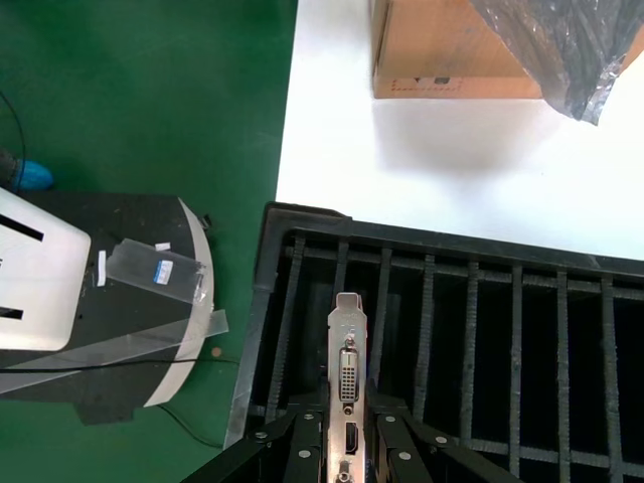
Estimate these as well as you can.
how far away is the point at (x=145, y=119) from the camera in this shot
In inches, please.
53.9 in.

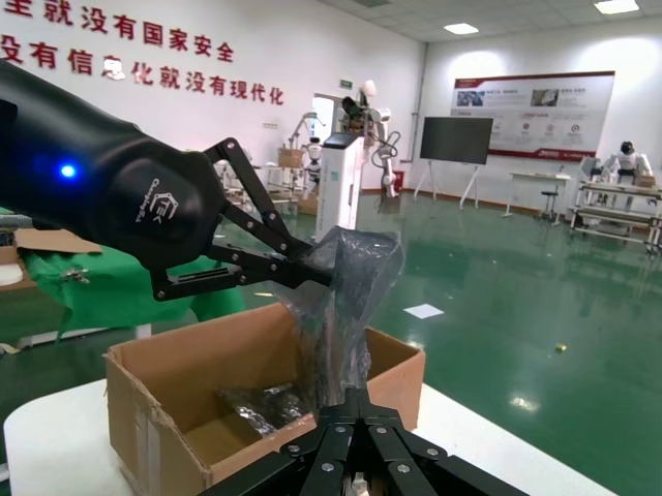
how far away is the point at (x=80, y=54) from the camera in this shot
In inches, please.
200.5 in.

